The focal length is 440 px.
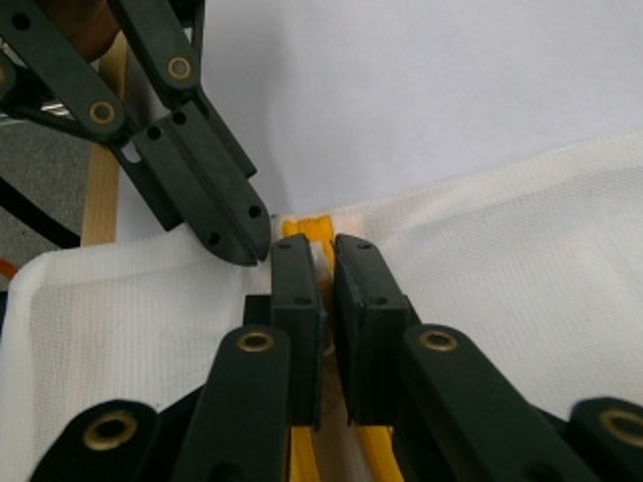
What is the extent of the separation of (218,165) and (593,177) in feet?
0.333

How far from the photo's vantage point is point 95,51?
5.13 inches

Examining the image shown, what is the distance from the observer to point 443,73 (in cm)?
15.6

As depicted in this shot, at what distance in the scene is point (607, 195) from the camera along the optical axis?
0.404 feet

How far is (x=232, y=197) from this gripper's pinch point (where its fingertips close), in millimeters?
28

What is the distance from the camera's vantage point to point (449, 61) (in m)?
0.158

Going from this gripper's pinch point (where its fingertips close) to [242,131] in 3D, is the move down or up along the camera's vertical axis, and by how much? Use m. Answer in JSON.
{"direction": "up", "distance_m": 0.044}

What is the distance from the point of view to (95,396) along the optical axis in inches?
3.88

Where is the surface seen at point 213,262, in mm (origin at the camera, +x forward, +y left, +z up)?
(122, 31, -6)

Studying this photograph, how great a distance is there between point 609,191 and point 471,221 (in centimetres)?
3.8

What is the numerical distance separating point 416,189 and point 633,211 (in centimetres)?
5.5

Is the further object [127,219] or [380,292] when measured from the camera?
[127,219]

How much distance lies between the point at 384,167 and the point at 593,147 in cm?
5.8

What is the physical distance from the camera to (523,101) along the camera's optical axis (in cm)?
14.8

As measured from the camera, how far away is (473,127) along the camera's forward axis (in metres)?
0.144

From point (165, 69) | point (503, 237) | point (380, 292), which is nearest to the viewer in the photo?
point (380, 292)

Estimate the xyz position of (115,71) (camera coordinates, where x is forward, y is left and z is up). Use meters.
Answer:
(0.161, 0.079, 0.065)

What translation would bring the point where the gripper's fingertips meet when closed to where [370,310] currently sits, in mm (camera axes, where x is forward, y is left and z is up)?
(-42, -9, -5)

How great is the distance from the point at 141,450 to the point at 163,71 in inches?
3.24

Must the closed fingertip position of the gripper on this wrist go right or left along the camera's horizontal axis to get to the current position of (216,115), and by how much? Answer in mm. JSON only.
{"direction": "left", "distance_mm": 25}

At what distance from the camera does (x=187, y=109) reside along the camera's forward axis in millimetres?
98

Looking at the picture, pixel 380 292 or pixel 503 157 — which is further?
pixel 503 157

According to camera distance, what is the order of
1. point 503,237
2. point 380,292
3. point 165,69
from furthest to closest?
point 503,237 > point 165,69 > point 380,292

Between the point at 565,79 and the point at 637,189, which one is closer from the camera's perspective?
the point at 637,189

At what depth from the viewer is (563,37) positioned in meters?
0.162

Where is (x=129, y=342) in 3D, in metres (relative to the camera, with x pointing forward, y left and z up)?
(0.111, 0.051, -0.027)
